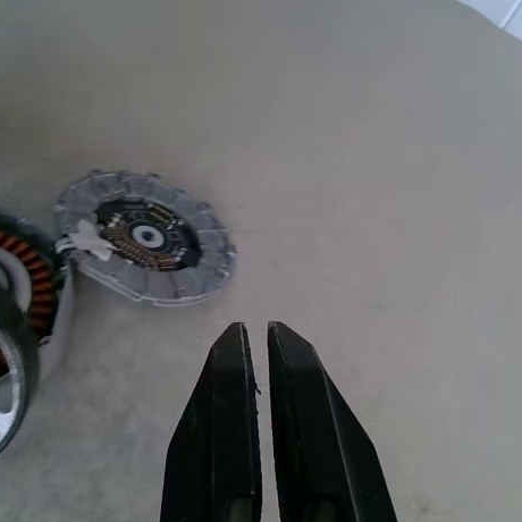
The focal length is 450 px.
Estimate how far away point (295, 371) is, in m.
0.079
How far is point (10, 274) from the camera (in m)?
0.194
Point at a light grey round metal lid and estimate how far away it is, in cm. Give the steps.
Position in the image: (167, 255)
Opposite edges: (61, 193), (226, 281)
Size in the image = √((226 − 61)² + (281 − 193)²) = 187 px
Real size ≈ 9.2 cm
Depth = focal length × real size / size in the image = 450 × 9.2 / 187 = 22.1 cm
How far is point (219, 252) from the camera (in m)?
0.238
